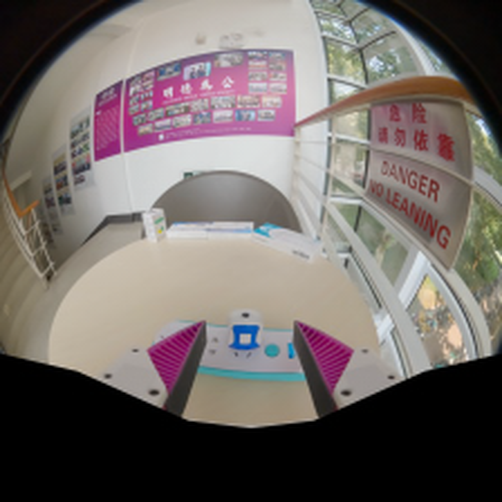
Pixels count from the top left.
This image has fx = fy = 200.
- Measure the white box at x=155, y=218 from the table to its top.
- About 3.0 in
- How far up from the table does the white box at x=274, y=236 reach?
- About 1.1 in
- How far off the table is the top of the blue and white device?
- About 3.1 in
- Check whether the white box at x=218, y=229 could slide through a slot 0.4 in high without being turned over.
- No
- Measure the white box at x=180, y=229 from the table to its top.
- About 0.9 in
